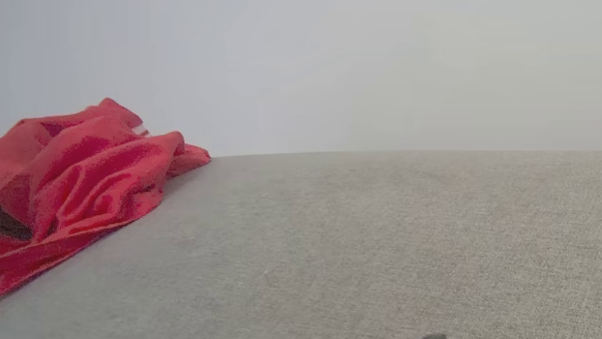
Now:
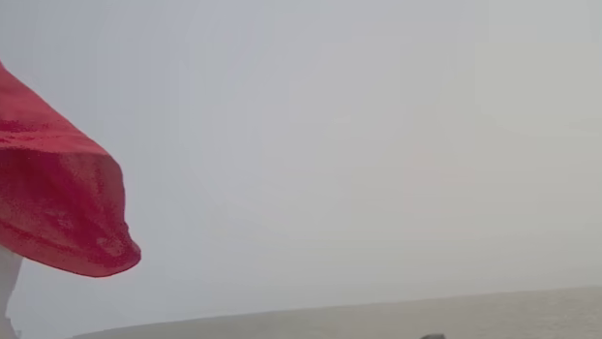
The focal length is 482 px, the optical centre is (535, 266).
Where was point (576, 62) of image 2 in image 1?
out of view
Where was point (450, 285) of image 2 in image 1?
[599, 139]
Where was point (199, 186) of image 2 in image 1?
out of view
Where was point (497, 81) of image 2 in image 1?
out of view
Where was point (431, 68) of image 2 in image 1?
out of view
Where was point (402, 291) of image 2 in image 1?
[536, 141]
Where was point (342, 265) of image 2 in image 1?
[465, 102]
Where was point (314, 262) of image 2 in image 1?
[433, 96]
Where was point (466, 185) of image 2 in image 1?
out of view
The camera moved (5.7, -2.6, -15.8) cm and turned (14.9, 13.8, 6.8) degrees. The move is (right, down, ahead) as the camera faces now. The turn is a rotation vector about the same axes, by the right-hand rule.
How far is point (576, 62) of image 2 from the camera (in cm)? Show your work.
Same point in image 1: out of view, so can't triangulate
Depth ≈ 56.7 cm
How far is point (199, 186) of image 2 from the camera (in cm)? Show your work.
Same point in image 1: out of view, so can't triangulate
Depth ≈ 66.4 cm
